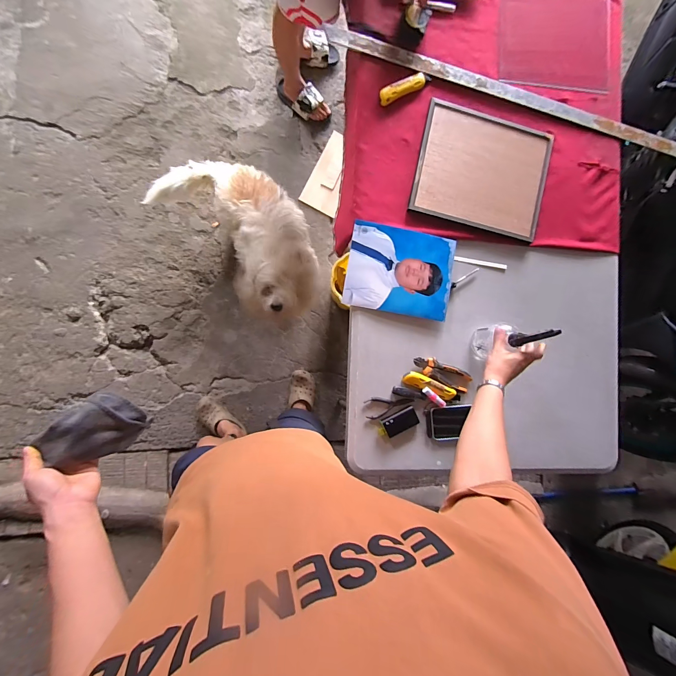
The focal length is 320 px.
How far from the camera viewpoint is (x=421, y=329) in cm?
77.8

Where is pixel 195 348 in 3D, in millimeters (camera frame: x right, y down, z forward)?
(-616, 47, 1397)

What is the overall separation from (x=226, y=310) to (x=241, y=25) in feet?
4.18

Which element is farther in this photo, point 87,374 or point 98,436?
point 87,374

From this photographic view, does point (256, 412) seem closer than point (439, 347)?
No

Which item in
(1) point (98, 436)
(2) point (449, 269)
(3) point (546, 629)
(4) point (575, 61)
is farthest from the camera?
(4) point (575, 61)

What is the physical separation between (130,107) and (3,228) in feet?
2.38

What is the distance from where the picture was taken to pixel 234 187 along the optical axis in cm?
110.0

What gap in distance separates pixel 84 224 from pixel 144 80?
2.227ft

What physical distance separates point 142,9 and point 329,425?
1982 mm

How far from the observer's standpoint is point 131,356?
1377 mm

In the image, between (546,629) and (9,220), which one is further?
(9,220)

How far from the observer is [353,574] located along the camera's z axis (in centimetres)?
26.1

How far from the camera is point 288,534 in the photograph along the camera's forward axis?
0.32 meters

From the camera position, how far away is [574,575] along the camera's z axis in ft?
0.89

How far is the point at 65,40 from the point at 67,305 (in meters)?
1.11

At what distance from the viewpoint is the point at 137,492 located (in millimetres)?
1357

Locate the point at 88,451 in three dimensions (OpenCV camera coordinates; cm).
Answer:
(-39.1, 17.9, 50.6)

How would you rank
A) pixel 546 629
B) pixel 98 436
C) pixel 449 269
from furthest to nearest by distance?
pixel 449 269 > pixel 98 436 > pixel 546 629

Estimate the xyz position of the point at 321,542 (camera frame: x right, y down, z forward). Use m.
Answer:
(-0.015, 0.192, 0.303)

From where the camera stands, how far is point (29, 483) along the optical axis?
438 mm

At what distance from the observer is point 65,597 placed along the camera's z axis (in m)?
0.38

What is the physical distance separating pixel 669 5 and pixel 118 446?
2.14 meters
